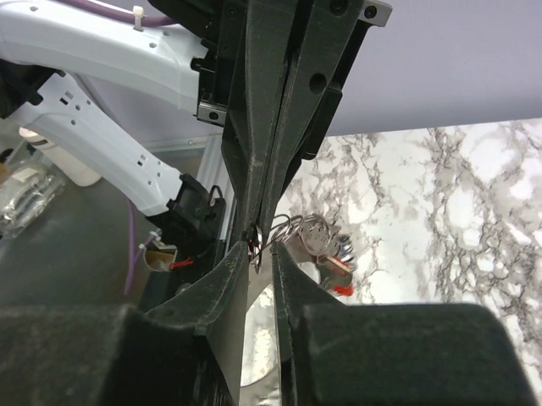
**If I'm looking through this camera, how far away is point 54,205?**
0.726 m

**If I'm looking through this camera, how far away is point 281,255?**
0.122 m

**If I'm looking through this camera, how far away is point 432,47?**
0.561 m

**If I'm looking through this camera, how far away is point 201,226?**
0.518 m

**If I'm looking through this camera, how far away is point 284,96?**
0.154 m

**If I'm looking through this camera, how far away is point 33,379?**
0.030 m

